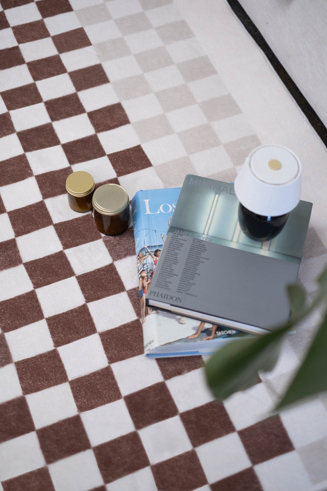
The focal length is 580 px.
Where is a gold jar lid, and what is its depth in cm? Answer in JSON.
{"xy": [110, 199], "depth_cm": 114.8}
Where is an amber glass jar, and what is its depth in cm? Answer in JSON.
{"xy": [111, 209], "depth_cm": 114.1}
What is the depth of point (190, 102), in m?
1.40
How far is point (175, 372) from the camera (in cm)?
111.9
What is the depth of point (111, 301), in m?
1.18
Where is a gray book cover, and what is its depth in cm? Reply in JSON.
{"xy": [226, 261], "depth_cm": 107.5}
